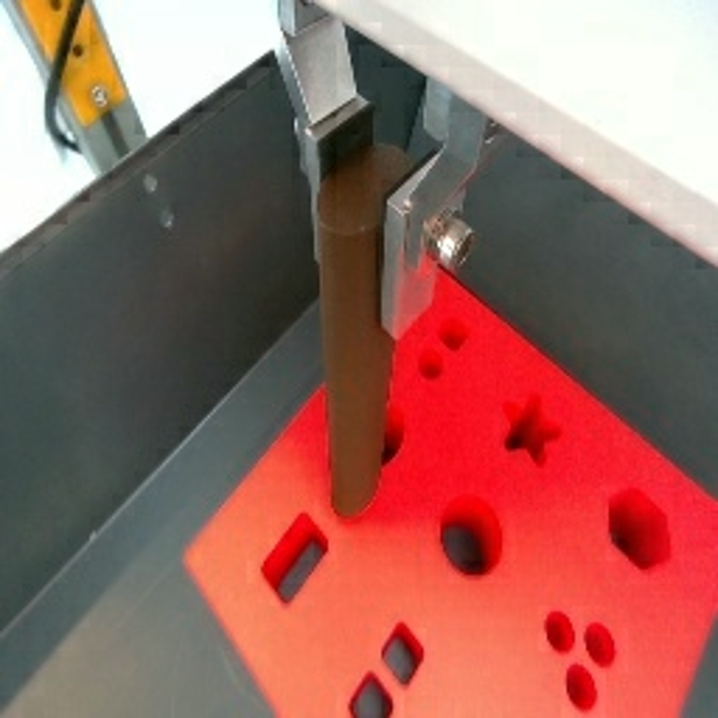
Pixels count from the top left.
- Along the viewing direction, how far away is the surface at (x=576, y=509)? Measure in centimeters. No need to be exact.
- 25cm
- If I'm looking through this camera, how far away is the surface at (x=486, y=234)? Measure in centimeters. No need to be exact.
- 37cm
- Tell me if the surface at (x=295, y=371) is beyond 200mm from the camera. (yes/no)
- Yes
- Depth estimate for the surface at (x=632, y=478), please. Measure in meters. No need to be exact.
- 0.26m
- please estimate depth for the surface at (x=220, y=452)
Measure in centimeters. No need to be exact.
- 33cm
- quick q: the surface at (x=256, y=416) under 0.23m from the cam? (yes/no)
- No
